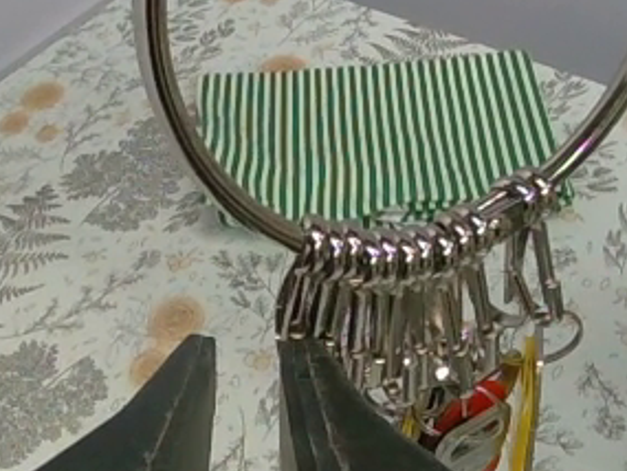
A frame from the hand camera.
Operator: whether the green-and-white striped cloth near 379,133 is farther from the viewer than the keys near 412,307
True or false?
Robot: true
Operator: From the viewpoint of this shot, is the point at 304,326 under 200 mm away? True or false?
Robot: true
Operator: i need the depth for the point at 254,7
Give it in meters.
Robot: approx. 0.839 m
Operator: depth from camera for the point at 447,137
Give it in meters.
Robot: approx. 0.669 m
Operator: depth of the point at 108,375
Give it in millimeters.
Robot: approx. 560 mm
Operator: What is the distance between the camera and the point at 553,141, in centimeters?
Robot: approx. 64.8 cm
